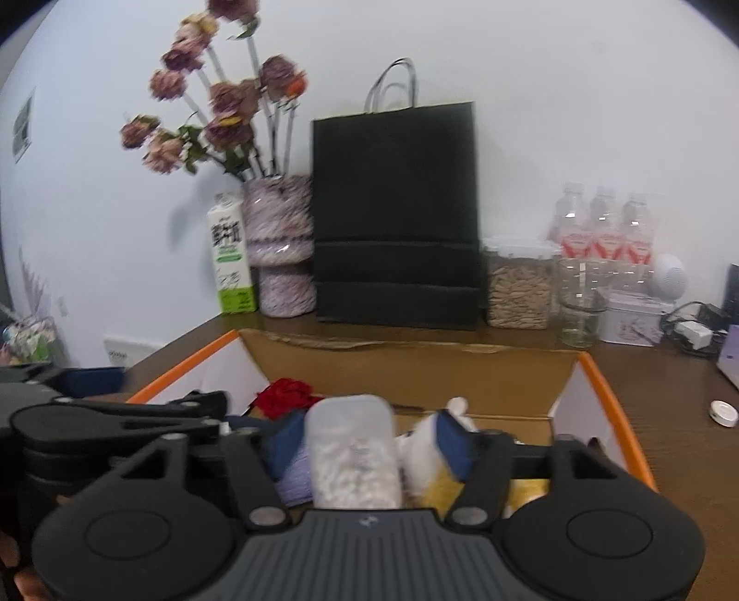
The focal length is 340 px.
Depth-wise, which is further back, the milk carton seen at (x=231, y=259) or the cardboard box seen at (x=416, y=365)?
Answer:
The farther one is the milk carton.
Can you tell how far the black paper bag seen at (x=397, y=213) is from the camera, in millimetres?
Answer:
Roughly 476 mm from the viewpoint.
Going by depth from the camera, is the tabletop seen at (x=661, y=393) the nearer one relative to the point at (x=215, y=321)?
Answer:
yep
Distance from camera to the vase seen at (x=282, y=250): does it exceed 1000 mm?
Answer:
nope
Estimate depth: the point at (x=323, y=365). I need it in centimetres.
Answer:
Its depth is about 32.6 cm.
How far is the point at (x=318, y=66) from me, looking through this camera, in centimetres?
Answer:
50.6 cm, roughly.
